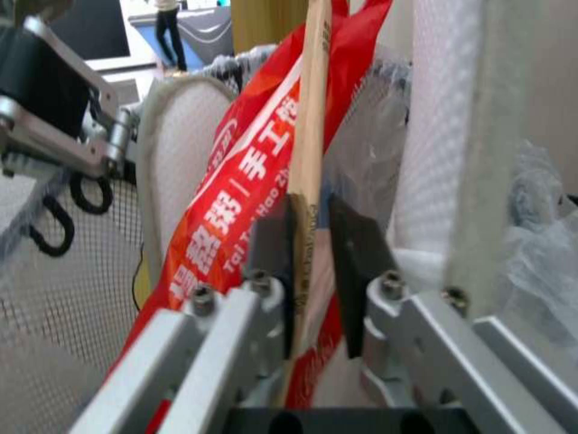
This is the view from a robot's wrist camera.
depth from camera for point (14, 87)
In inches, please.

5.9 in

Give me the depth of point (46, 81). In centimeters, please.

15.8 cm

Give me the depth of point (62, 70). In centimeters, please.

16.7 cm

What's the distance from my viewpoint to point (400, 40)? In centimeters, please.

106.8 cm

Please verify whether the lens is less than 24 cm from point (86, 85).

yes

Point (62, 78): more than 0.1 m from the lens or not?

yes

